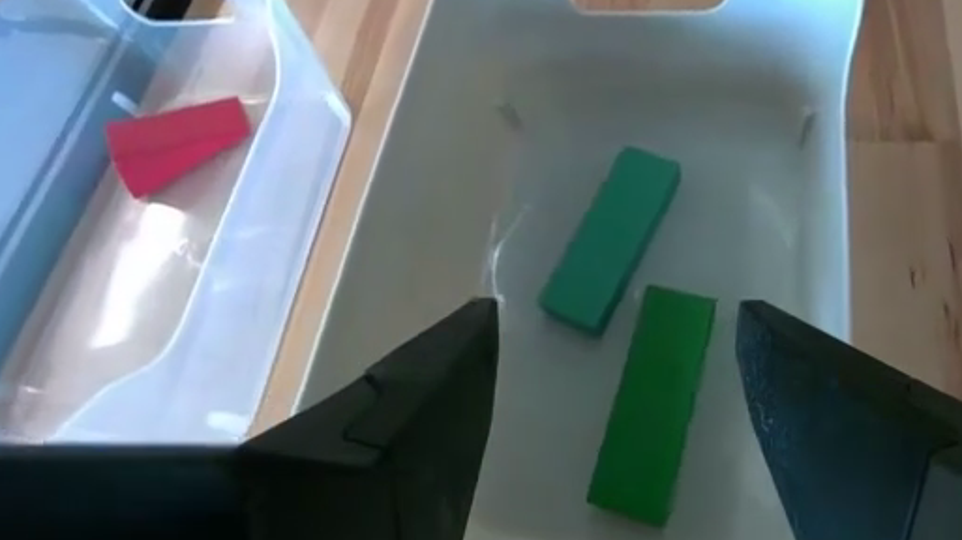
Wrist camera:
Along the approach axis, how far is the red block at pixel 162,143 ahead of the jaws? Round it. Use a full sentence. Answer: Only counting the approach direction, the red block at pixel 162,143 is forward of the fingertip plane by 0.19 m.
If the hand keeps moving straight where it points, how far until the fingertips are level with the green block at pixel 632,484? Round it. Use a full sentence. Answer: The gripper's remaining advance to be level with the green block at pixel 632,484 is 0.06 m.
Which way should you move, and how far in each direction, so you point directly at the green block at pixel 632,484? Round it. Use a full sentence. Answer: Lining up the fingers on the green block at pixel 632,484 means moving them 0.01 m to the right and 0.09 m down.
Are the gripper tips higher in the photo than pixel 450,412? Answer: Yes.
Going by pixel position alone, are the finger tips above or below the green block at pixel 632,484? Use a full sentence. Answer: The finger tips appear above the green block at pixel 632,484 in the shot.
